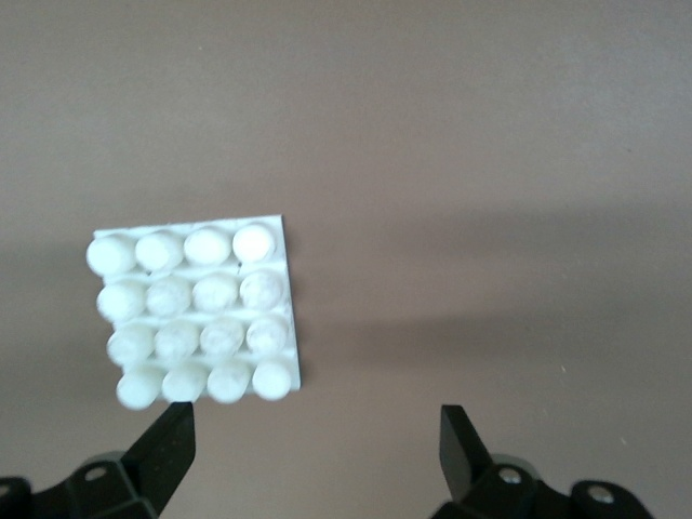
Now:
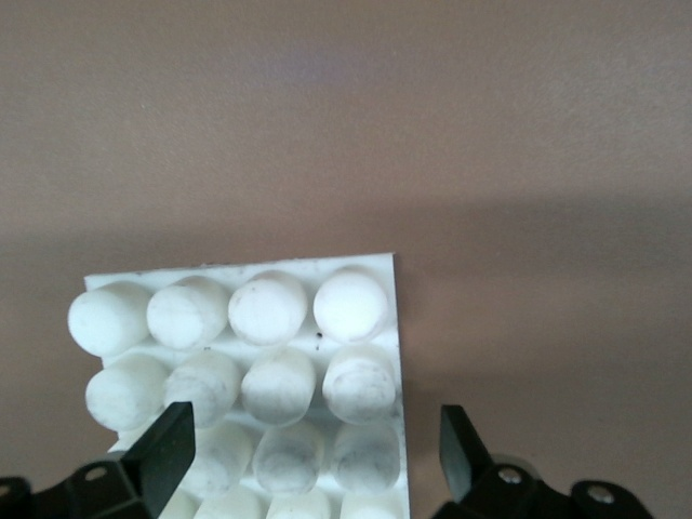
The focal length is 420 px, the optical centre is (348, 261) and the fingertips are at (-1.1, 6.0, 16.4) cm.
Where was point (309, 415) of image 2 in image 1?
[232, 308]
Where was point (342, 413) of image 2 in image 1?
[250, 304]
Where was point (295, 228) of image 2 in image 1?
[224, 200]
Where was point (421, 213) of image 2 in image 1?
[297, 190]
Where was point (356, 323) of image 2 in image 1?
[256, 252]
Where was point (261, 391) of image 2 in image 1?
[203, 294]
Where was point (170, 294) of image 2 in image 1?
[149, 238]
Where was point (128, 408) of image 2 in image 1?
[123, 307]
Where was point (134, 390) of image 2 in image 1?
[127, 297]
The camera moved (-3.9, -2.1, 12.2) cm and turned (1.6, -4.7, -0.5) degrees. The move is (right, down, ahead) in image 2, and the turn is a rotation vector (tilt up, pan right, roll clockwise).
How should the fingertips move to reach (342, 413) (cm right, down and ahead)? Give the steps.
Same point in image 1: (250, 304)
Lens distortion: small
Corrected for the turn = (250, 304) rotated by (-1.6, 4.7, 0.5) degrees = (285, 314)
Parallax in y = 314 - 413 = -99 px
Pixels from centre = 314 - 261 = 53 px
Depth = (focal length * move down - pixels from centre * move ahead) / parallax = (420 * (-2.1) - 53 * 12.2) / (-99) = (-882 - 646.6) / (-99) = -1528.6 / (-99) = 15.4 cm
Right of the camera = (x - centre x) * depth / focal length = (342 - 348) * 15.4 / 420 = -0.2 cm
Down from the camera = (y - centre y) * depth / focal length = (413 - 261) * 15.4 / 420 = 5.6 cm
Offset = (right, down, depth) - fingertips = (-0.2, 5.6, 15.4) - (-1.1, 6.0, 16.4) = (0.9, -0.4, -1.0) cm
Would closing now pinch that exact spot? yes
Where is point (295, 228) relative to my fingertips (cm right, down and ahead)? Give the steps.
Same point in image 1: (224, 200)
Lens distortion: small
Corrected for the turn = (224, 200) rotated by (-1.6, 4.7, 0.5) degrees = (261, 212)
Parallax in x = 261 - 295 = -34 px
Pixels from centre = 261 - 348 = -87 px
Depth = (focal length * move right - pixels from centre * move ahead) / parallax = (420 * (-3.9) - (-87) * 12.2) / (-34) = (-1638 - (-1061.4)) / (-34) = -576.6 / (-34) = 17.0 cm
Right of the camera = (x - centre x) * depth / focal length = (295 - 348) * 17.0 / 420 = -2.1 cm
Down from the camera = (y - centre y) * depth / focal length = (228 - 261) * 17.0 / 420 = -1.3 cm
Offset = (right, down, depth) - fingertips = (-2.1, -1.3, 17.0) - (-1.1, 6.0, 16.4) = (-1.0, -7.3, 0.6) cm
Would closing now pinch that exact spot? no
